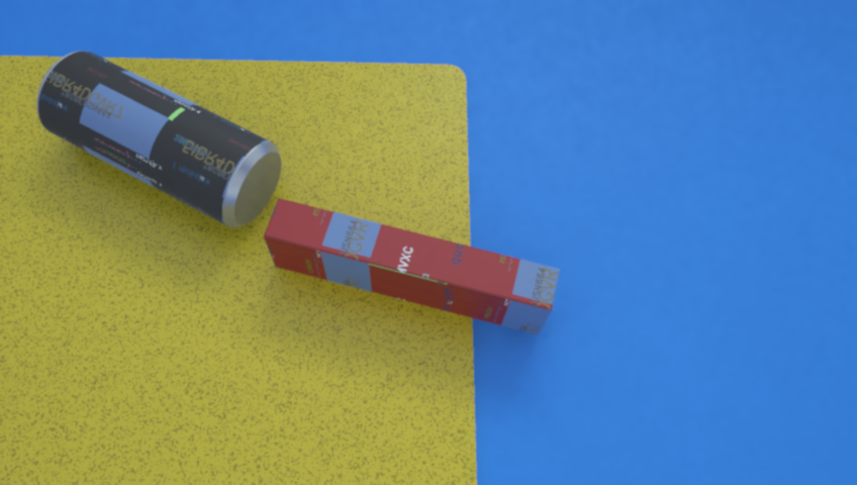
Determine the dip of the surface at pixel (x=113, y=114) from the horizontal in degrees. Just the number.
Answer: 21
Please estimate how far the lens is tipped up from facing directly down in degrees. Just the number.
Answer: 25
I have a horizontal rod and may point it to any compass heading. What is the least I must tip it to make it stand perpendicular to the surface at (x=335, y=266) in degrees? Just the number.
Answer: 0
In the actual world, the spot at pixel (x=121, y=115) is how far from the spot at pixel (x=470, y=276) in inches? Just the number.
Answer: 8
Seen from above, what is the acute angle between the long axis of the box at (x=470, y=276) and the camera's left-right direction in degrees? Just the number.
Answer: 15
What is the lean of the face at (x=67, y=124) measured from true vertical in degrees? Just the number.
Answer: 29
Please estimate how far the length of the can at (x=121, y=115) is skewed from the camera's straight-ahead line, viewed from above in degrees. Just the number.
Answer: 66
